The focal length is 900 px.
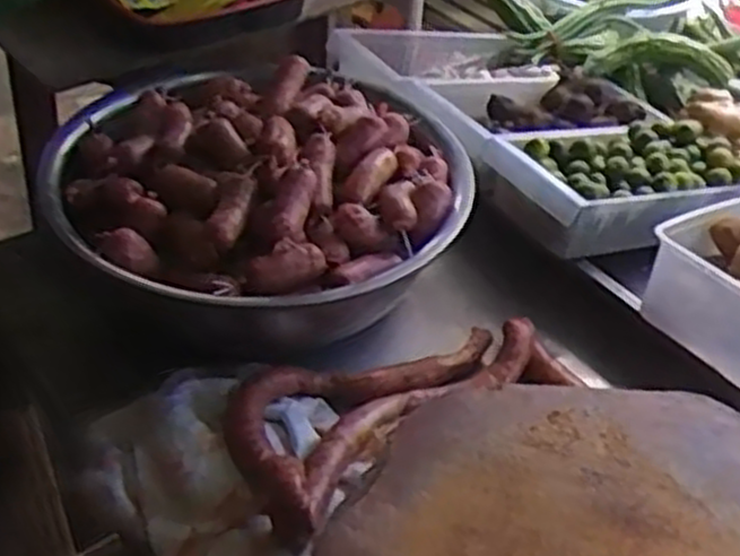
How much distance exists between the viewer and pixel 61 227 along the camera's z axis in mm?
723

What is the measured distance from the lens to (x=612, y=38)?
44.56 inches

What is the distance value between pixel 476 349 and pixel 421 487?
24.2 cm

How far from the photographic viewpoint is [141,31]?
0.922 metres

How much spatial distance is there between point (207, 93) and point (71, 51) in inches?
5.79

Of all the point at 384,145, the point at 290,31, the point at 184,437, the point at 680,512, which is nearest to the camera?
the point at 680,512

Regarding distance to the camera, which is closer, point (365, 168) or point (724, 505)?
point (724, 505)

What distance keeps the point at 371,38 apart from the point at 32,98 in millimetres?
384

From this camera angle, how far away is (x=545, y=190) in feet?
2.811

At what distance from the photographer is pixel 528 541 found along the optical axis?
562 mm

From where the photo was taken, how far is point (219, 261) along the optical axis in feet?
2.322

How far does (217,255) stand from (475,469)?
261 millimetres

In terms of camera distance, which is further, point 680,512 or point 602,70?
point 602,70

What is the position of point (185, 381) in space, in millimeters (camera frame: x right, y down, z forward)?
(-151, 85, 739)

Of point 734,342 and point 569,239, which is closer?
point 734,342

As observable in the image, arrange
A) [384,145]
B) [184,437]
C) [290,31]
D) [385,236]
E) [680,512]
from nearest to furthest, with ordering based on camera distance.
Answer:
[680,512] → [184,437] → [385,236] → [384,145] → [290,31]

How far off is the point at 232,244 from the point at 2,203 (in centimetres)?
166.1

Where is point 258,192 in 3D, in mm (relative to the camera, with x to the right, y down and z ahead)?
(-93, -71, 747)

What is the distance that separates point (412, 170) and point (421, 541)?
0.354 m

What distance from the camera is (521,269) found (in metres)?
1.034

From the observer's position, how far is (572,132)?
91.2 cm

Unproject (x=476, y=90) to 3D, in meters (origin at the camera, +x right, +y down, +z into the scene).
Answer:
(0.117, -0.206, 0.991)

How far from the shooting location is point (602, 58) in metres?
1.064
